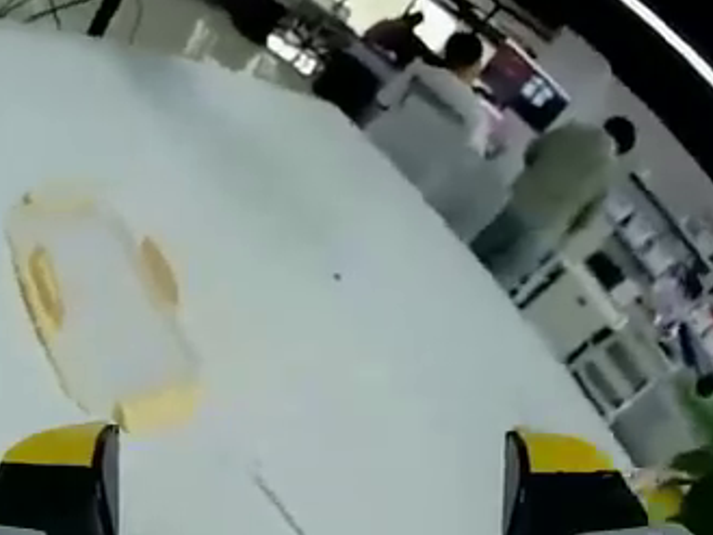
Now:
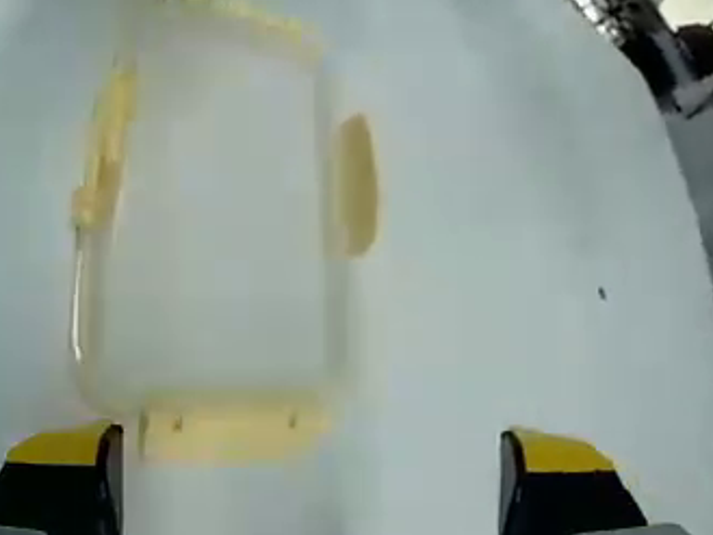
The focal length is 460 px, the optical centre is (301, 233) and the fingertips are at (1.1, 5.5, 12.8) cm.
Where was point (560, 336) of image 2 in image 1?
[321, 311]
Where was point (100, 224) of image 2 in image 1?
[56, 332]
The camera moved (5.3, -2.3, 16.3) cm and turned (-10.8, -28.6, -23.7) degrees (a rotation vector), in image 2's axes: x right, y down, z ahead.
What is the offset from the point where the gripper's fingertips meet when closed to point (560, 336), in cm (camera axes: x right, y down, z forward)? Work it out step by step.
In image 1: (321, 311)
Lens distortion: too large to triangulate
Depth ≈ 26.5 cm
Right of the camera ≈ 17.1 cm
Down from the camera ≈ 6.9 cm
Offset = (right, down, depth) - fingertips = (17.1, 6.9, 26.5) - (1.1, 5.5, 12.8) = (16.0, 1.4, 13.7) cm
Between the fingers? no
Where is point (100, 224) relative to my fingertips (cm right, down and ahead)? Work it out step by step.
In image 1: (56, 332)
Lens distortion: too large to triangulate
Depth ≈ 15.3 cm
Right of the camera ≈ -7.2 cm
Down from the camera ≈ -0.3 cm
Offset = (right, down, depth) - fingertips = (-7.2, -0.3, 15.3) - (1.1, 5.5, 12.8) = (-8.3, -5.8, 2.5) cm
Between the fingers? no
